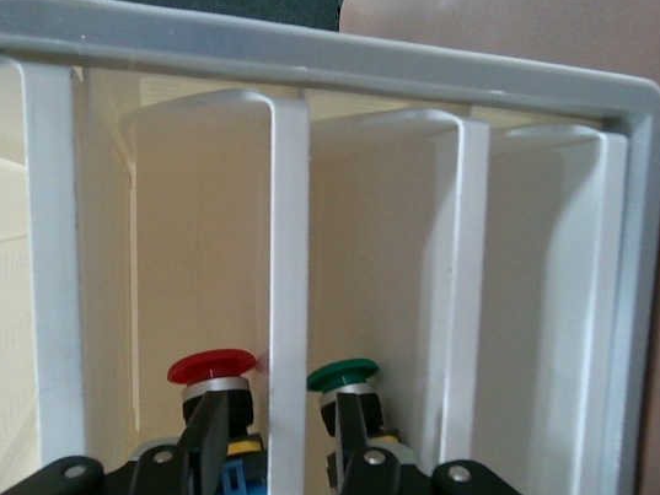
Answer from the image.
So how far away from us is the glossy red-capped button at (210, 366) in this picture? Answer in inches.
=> 7.5 inches
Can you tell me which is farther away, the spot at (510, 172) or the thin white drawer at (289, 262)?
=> the spot at (510, 172)
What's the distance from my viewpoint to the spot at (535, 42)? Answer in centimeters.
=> 26.5 centimeters
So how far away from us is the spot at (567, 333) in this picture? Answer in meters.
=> 0.212 meters
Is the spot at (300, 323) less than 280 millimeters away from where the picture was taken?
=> yes
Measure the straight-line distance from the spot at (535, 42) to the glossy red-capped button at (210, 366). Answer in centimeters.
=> 23.9 centimeters
